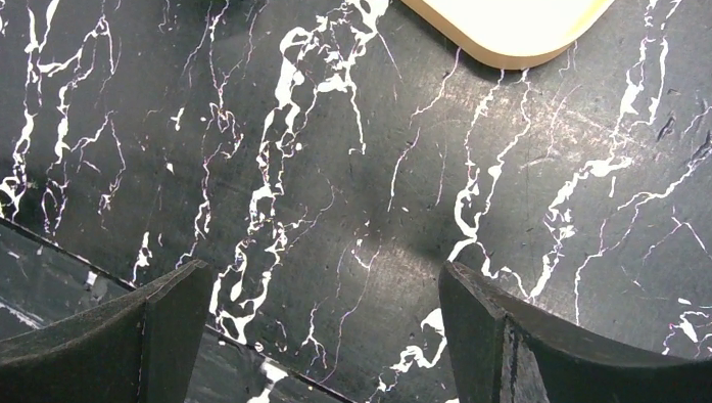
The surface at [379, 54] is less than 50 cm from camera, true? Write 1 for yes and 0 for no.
1
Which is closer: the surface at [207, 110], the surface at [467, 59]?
The surface at [467, 59]
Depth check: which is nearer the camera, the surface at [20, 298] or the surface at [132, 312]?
The surface at [132, 312]
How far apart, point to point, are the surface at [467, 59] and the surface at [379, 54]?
Roughly 5.2 cm
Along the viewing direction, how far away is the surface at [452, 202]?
Roughly 27.0 cm
